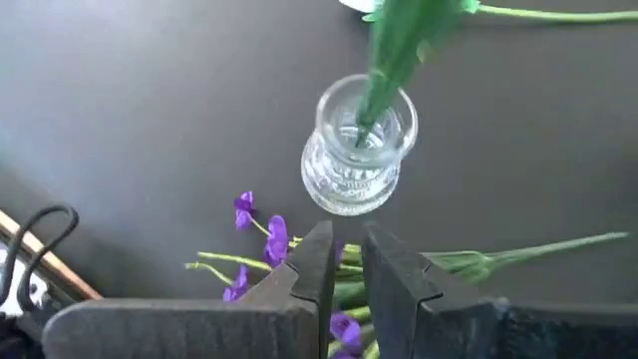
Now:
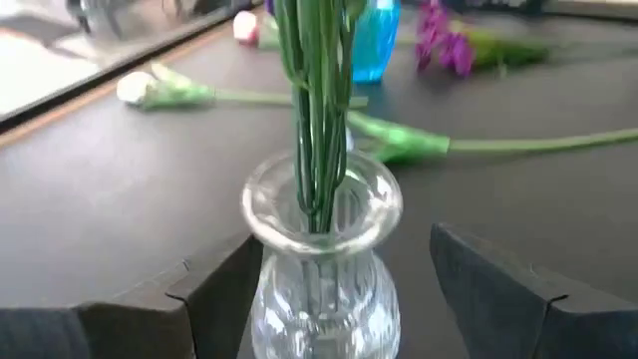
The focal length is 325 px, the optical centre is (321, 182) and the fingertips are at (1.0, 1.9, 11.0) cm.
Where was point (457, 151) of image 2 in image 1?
[486, 12]
